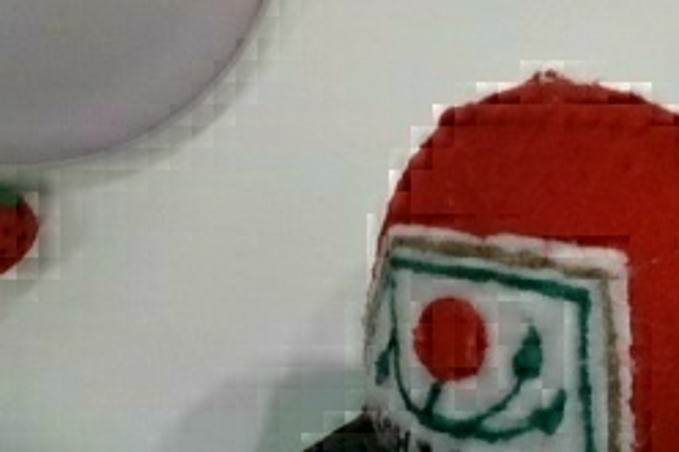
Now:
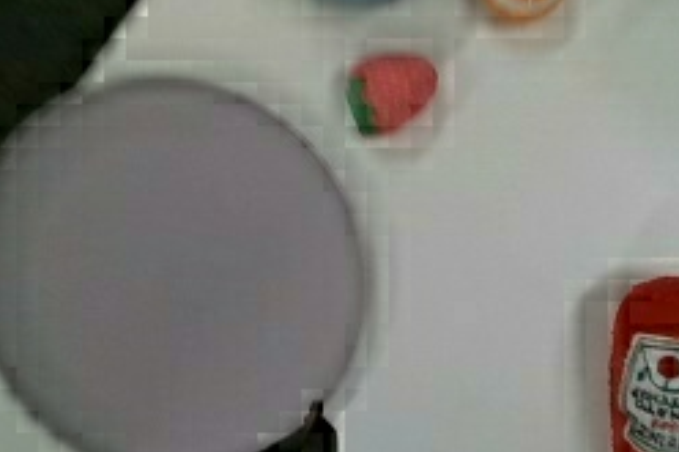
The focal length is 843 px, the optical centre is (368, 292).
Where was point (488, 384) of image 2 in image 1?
out of view
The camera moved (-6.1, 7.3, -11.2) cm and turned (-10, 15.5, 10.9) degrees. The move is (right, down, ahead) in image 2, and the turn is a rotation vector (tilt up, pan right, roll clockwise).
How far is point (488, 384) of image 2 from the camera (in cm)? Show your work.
Match in image 1: out of view, so can't triangulate
Depth: about 49.5 cm
